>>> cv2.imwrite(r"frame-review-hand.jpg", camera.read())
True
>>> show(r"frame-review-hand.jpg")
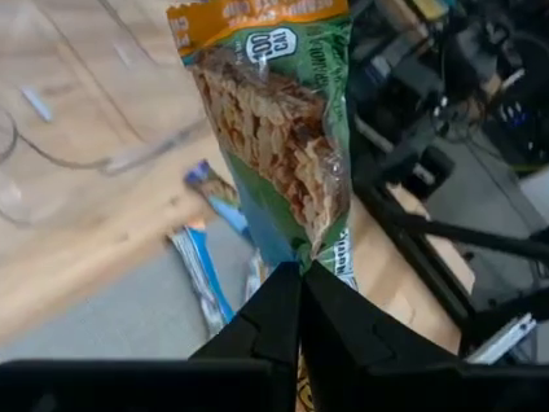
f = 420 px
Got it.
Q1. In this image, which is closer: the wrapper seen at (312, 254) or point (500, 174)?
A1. wrapper seen at (312, 254)

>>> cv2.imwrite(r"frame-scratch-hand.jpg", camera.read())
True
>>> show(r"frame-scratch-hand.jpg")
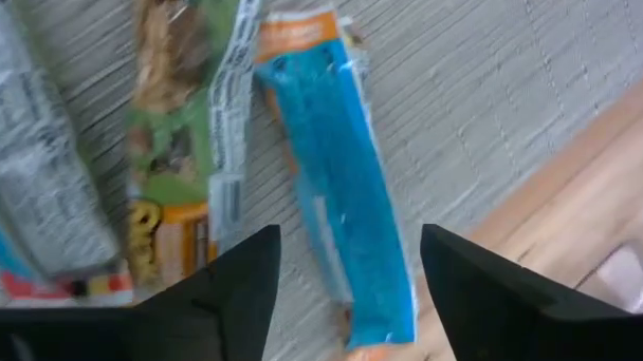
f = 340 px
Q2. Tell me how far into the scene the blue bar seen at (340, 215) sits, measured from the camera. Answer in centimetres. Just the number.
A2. 12.5

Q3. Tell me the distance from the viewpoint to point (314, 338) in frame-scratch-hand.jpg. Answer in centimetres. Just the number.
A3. 14.8

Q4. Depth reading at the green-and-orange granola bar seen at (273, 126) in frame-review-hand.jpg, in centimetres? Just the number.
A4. 10.3

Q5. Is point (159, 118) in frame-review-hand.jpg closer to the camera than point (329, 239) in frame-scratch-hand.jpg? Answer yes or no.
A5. no

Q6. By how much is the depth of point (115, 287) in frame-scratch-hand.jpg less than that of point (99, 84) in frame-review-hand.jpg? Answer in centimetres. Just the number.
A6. 35.4

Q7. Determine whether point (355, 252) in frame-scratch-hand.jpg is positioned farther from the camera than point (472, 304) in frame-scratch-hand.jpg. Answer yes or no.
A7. yes

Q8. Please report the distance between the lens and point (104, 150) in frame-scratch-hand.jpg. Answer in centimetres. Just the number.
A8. 10.6

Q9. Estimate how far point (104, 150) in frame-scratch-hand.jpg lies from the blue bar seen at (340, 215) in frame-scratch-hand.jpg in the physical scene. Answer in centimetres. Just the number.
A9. 8.0

